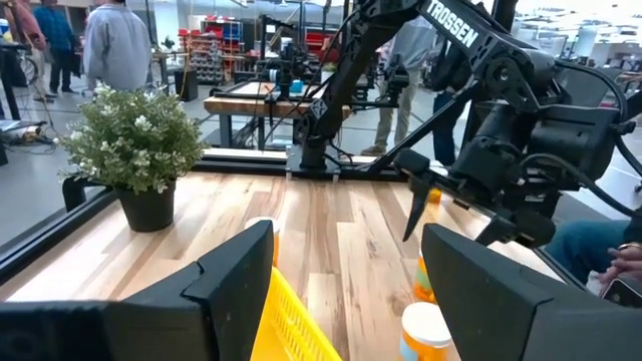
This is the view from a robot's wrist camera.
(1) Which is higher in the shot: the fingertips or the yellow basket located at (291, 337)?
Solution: the fingertips
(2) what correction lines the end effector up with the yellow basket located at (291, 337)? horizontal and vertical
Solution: 4.1cm left, 18.8cm down
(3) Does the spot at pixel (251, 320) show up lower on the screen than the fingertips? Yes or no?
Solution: yes
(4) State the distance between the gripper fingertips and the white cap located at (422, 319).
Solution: 21.4cm
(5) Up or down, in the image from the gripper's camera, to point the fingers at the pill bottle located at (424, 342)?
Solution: down
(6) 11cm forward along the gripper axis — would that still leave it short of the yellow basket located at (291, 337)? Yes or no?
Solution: yes
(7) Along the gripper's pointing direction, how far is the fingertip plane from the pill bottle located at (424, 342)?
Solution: 10.8cm
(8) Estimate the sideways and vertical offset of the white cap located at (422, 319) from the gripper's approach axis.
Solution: 7.6cm right, 15.3cm down
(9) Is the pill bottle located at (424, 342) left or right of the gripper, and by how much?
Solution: 7.3cm right
